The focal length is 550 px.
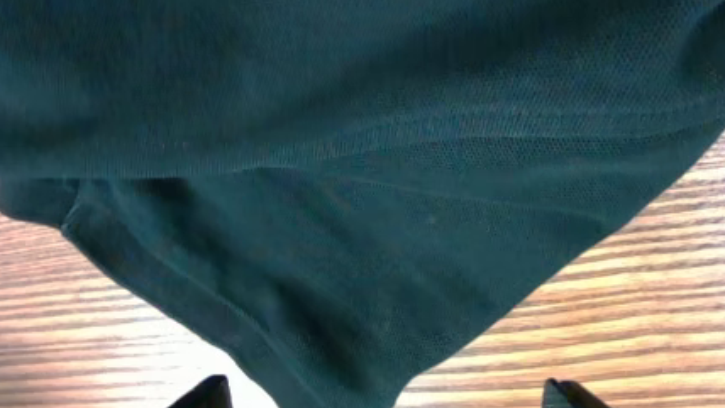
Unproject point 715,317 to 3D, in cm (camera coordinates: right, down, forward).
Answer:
(10.4, 3.3, 15.4)

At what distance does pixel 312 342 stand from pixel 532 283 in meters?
0.07

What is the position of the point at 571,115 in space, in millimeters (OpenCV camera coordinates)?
(46, -20, 119)

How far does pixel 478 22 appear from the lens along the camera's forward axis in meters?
0.12

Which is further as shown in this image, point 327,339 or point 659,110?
point 327,339

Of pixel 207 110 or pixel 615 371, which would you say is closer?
pixel 207 110

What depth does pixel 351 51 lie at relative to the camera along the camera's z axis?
13.5cm

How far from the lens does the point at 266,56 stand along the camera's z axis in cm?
14.0

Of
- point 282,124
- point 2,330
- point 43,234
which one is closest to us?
point 282,124

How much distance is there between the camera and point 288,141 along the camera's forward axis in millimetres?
142

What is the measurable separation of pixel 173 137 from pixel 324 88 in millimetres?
43

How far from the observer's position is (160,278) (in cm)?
18.9

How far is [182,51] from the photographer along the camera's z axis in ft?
0.47

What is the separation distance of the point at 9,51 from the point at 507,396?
0.605 feet

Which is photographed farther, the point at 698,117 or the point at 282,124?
the point at 282,124

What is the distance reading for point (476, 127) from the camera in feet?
0.42

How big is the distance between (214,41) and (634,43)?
0.325 feet

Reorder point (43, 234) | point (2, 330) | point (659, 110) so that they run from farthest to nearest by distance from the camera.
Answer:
point (2, 330) → point (43, 234) → point (659, 110)

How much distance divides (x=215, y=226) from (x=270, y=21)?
0.07 meters

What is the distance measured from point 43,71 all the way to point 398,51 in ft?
0.31

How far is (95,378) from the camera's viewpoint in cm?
24.5

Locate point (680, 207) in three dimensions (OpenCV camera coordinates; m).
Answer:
(0.084, 0.001, 0.140)

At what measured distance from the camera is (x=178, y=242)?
17.8 centimetres
